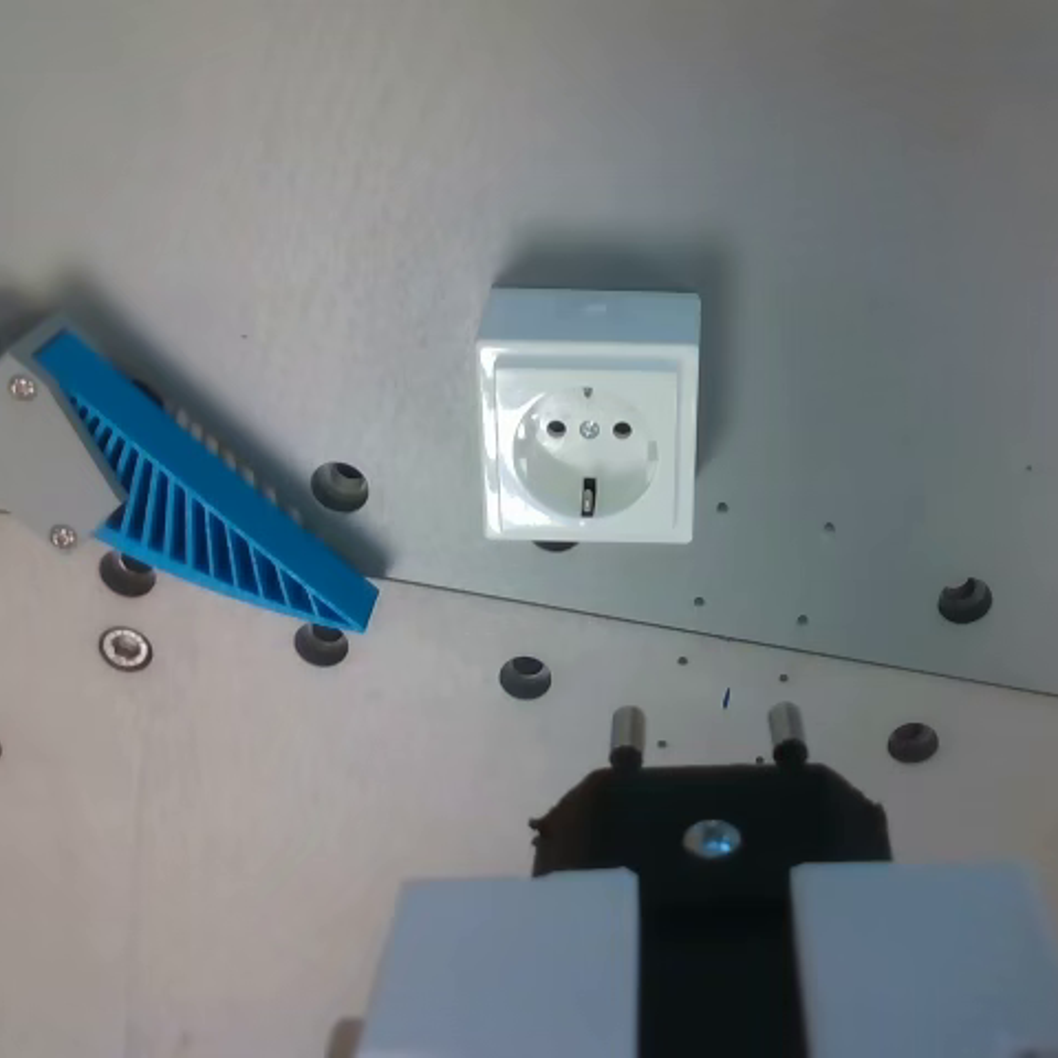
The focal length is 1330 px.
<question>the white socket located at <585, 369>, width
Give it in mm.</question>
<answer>57</answer>
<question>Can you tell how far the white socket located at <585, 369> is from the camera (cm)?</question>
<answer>34.9</answer>
